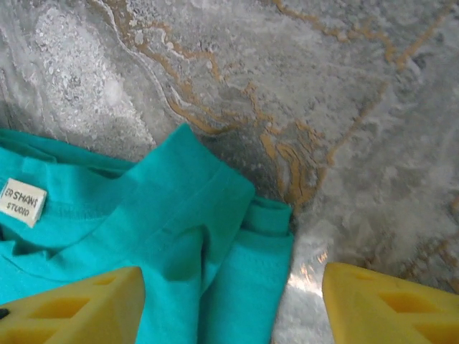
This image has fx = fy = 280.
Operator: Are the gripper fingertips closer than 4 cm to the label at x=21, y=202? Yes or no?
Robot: No
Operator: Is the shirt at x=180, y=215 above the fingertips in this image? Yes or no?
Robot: Yes
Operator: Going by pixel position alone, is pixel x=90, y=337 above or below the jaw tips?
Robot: Below
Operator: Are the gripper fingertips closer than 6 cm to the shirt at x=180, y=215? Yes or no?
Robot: Yes
